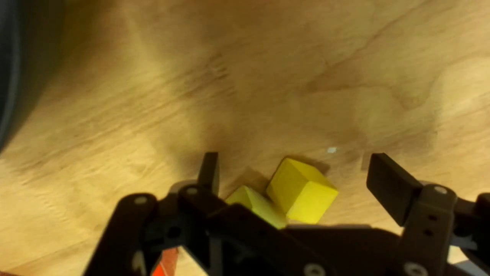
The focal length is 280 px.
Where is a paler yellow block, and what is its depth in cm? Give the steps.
Location: (262, 208)
Edge pixels: (233, 192), (286, 219)
Size in pixels = √((286 − 233)² + (219 − 192)²) = 59 px
Physical size ≈ 3.5 cm
Distance from the camera = focal length × physical size / size in pixels = 280 × 3.5 / 59 = 16.6 cm
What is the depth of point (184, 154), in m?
0.16
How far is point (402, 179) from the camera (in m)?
0.13
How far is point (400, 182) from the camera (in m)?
0.13
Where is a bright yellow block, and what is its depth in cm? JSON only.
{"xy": [302, 191], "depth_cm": 15.0}
